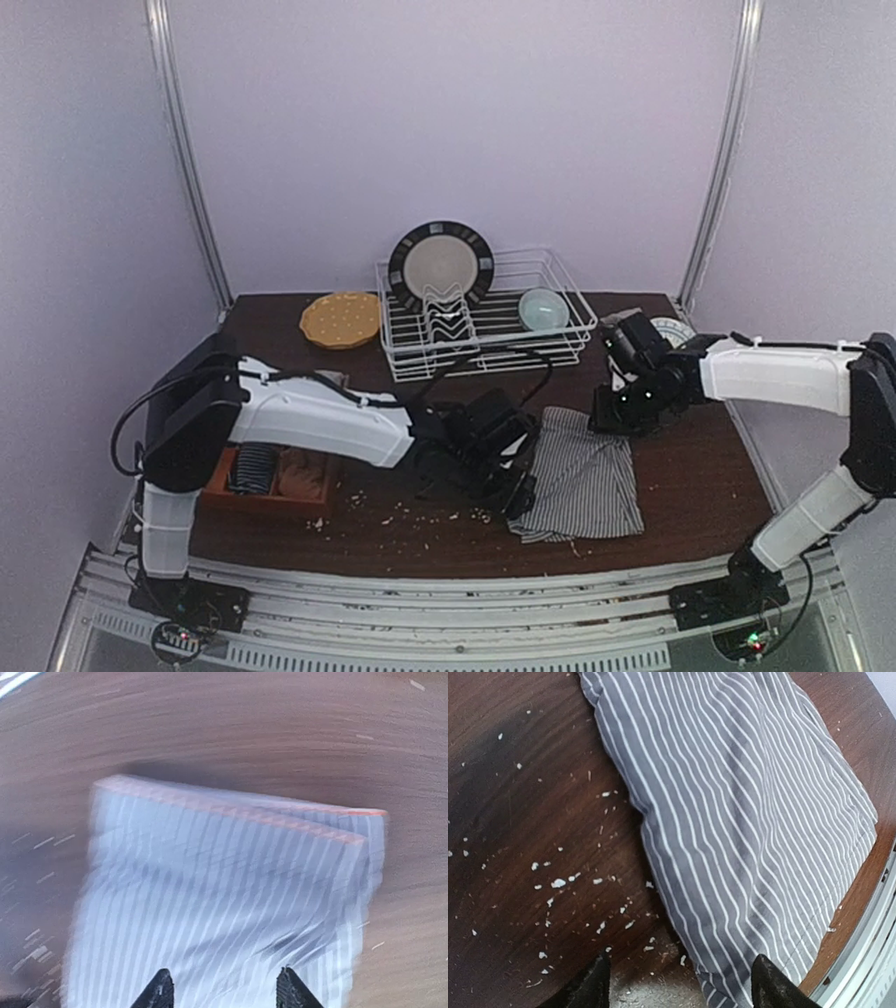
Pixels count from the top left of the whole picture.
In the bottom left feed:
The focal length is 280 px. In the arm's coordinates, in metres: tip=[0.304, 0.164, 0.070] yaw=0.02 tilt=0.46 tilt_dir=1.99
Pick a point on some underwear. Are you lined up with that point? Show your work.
Underwear: at (225, 875)
Where the gripper would land: (243, 934)
Error right in the picture ≈ -0.009 m
Error up in the picture ≈ 0.033 m
Picture right, in the arm's axes = (cos(yaw), sin(yaw)) = (cos(0.02), sin(0.02)) = (1.000, 0.020)
Picture up, in the arm's axes = (-sin(yaw), cos(yaw)) = (-0.020, 1.000)
Move = error right × picture right + error up × picture up = -0.009 × (1.000, 0.020) + 0.033 × (-0.020, 1.000) = (-0.010, 0.033) m
New position = tip + move = (0.304, 0.164) + (-0.010, 0.033) = (0.294, 0.197) m
Length of the move = √((-0.010)² + 0.033²) = 0.034 m
Lined up (within 0.02 m)? 0.034 ≥ 0.02, so no
